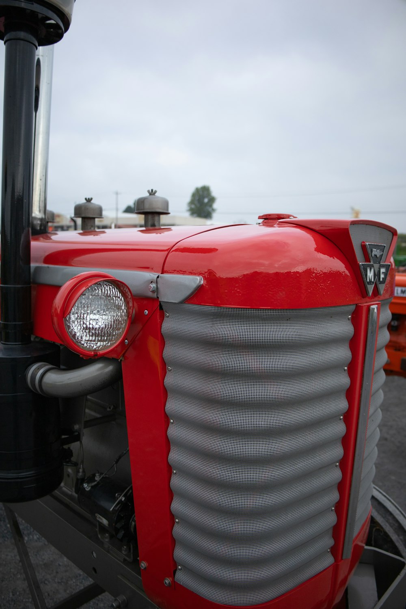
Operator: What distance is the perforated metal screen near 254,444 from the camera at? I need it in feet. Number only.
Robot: 3.9
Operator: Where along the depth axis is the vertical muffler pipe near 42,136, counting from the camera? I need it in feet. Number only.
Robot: 6.2
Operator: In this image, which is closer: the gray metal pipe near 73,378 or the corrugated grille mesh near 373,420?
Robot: gray metal pipe
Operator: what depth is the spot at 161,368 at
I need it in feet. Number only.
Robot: 4.1
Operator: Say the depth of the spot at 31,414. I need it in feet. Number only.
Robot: 4.7
